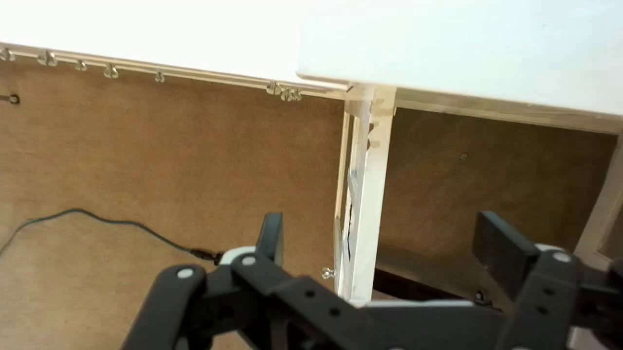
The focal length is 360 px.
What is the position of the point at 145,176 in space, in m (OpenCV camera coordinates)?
(-0.684, -0.004, 1.448)

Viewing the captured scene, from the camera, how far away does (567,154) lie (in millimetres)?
1306

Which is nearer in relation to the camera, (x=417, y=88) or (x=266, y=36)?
(x=417, y=88)

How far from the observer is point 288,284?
3.87 inches

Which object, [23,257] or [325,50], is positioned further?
[23,257]

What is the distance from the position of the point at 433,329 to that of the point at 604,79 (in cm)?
30.4

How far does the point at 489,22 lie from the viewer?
0.279 meters

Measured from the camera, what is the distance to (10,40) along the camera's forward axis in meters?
0.500

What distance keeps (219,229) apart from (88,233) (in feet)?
1.845

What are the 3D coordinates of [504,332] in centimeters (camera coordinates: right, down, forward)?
(4.1, 3.4, 7.7)

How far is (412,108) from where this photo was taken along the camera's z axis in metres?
1.304

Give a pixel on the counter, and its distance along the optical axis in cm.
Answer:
(462,54), 28.5 cm

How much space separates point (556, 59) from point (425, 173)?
108.8 cm

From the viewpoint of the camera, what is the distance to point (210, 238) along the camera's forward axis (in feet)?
4.857

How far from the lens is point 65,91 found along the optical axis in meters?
1.403

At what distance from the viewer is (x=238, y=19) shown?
1.576 ft

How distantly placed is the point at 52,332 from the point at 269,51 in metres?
1.811

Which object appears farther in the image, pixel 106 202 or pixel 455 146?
pixel 106 202
